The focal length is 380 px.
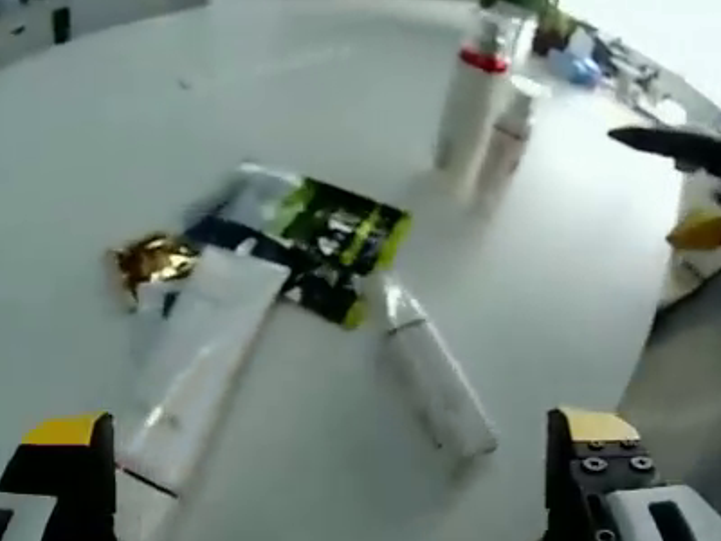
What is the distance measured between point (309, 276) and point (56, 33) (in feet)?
7.153

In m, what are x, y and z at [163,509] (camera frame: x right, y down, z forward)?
(-0.084, 0.109, 0.129)

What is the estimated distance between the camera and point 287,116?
1.307 ft

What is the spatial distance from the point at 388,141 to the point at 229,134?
166mm

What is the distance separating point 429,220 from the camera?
1.021 feet

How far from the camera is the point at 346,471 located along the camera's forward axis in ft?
0.576

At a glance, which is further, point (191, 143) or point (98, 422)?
point (191, 143)

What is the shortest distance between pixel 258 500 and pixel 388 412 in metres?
0.084

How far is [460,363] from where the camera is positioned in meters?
0.227

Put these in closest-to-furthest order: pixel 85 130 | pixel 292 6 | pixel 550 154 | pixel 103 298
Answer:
pixel 103 298
pixel 85 130
pixel 550 154
pixel 292 6

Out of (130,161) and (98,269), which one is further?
(130,161)

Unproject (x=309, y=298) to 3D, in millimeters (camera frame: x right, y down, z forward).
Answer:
(-32, 18, 240)

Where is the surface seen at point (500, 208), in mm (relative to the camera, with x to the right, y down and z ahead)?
(133, -57, 341)

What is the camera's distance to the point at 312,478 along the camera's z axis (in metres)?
0.170

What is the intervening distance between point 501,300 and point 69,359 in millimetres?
295

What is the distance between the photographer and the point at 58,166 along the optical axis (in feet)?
0.962

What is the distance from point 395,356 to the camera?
0.737 ft

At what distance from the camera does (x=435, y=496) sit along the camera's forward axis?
0.563 feet

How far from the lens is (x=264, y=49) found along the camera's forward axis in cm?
55.3

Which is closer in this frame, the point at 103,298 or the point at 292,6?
the point at 103,298

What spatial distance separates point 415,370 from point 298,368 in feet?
0.214

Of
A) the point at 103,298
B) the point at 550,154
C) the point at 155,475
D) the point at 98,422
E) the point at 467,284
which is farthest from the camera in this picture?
the point at 550,154

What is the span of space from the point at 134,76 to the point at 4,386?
0.491 metres
